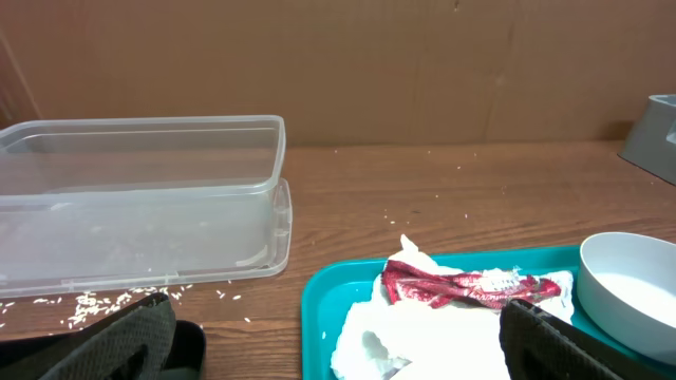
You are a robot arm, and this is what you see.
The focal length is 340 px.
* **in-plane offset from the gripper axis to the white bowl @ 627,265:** Right: 27.8 centimetres; down: 13.6 centimetres
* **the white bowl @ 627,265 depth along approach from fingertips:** 19.2 centimetres
